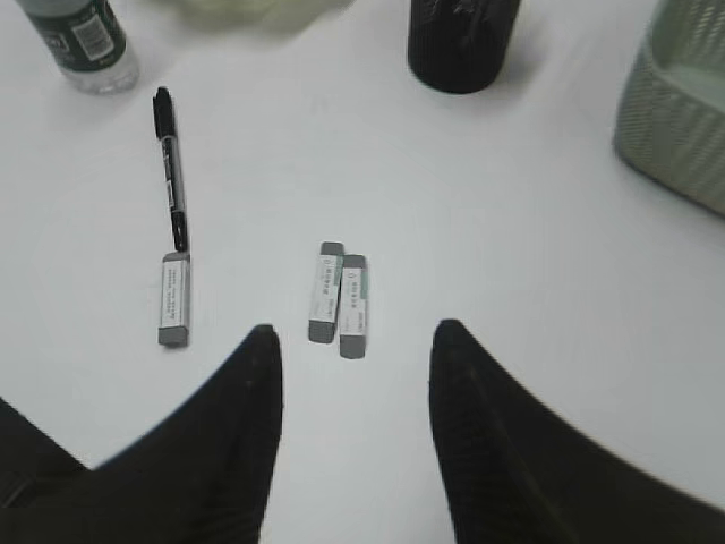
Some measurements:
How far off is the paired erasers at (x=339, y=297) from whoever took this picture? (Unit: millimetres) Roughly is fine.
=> Approx. 338 mm.
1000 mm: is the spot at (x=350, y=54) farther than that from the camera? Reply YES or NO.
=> NO.
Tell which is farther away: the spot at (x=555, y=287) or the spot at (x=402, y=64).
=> The spot at (x=402, y=64).
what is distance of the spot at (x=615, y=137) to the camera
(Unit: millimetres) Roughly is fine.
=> Approx. 378 mm.
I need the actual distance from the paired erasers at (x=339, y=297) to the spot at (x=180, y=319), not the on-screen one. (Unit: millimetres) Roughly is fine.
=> Approx. 93 mm.
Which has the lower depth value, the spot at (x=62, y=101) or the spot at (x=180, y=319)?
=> The spot at (x=180, y=319).
